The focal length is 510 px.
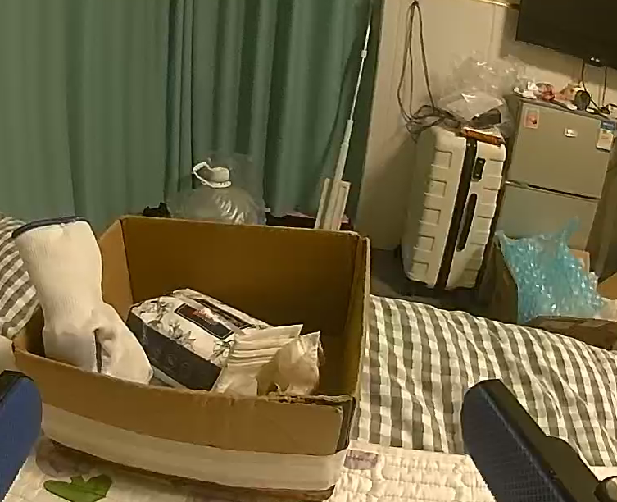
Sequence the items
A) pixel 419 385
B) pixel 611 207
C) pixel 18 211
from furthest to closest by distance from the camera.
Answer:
pixel 611 207
pixel 18 211
pixel 419 385

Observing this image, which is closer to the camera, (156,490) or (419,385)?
(156,490)

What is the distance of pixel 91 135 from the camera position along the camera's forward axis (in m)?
1.630

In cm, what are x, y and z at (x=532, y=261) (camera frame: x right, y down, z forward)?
(68.8, 3.6, 144.6)

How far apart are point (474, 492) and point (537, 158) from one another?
153.6cm

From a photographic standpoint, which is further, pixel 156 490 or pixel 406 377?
pixel 406 377

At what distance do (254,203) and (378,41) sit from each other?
2.825ft

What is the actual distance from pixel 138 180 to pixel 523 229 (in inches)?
61.00

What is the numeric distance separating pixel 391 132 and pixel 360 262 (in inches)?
69.77

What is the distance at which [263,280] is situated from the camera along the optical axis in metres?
0.440

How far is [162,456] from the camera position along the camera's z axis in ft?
0.962

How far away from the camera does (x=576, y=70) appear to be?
1790mm

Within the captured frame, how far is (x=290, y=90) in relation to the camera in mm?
2091

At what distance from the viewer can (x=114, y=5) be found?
5.086 feet

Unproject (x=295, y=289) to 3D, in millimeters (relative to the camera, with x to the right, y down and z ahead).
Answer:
(-11, 34, 442)

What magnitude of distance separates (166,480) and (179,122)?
206.3 centimetres

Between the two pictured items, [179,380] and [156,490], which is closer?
[156,490]

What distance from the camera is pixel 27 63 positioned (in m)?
1.207

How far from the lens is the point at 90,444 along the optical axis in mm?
301

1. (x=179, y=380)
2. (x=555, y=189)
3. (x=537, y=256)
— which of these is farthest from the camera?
(x=555, y=189)

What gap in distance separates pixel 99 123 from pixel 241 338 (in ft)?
5.157

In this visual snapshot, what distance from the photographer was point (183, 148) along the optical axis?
2246mm

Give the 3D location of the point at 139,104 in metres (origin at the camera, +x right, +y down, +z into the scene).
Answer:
(-0.681, -0.596, 1.918)
